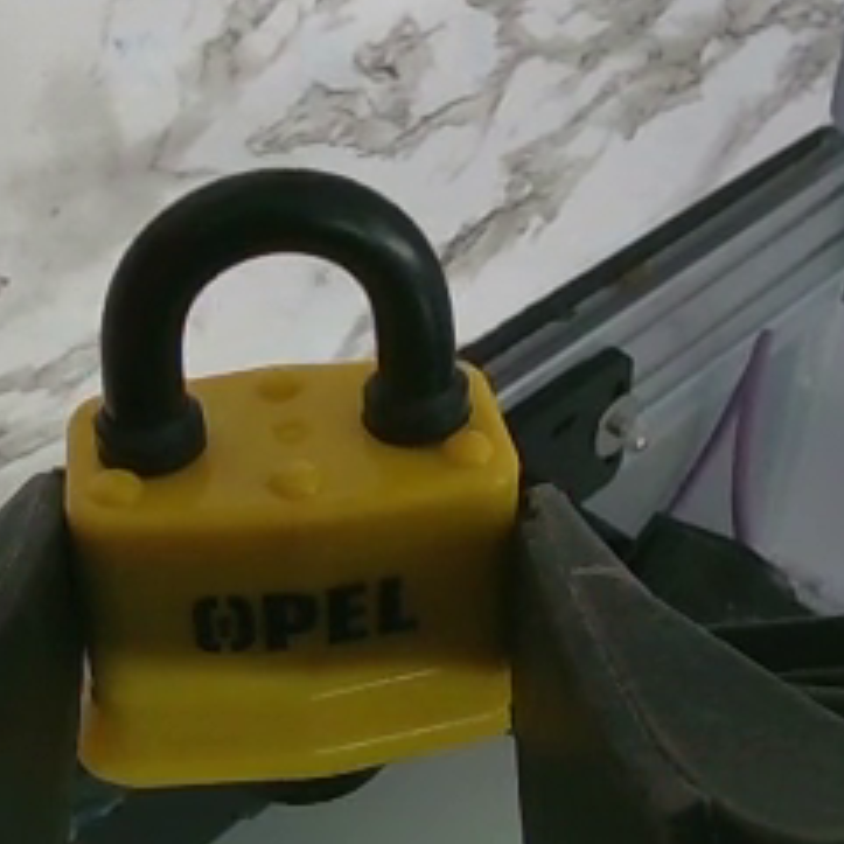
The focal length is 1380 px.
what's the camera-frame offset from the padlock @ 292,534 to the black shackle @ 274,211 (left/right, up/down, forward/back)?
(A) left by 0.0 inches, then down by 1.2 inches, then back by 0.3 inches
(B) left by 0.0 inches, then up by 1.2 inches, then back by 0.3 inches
(B)

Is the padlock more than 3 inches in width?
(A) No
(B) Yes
(A)

